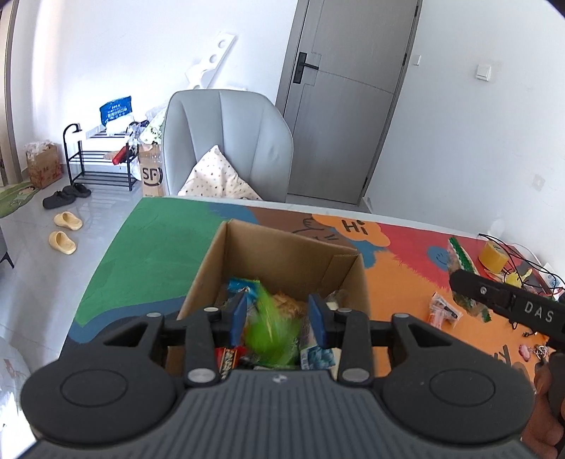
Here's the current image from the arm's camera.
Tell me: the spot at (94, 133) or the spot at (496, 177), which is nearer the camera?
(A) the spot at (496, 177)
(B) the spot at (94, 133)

A

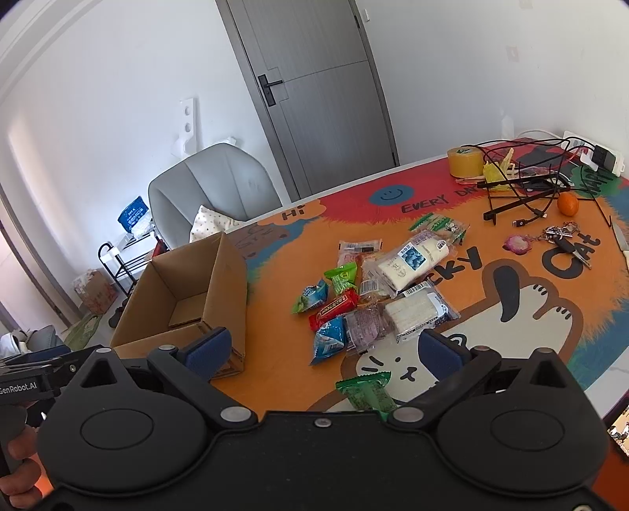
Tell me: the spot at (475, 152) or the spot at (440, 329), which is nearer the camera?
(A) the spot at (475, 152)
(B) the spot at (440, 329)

B

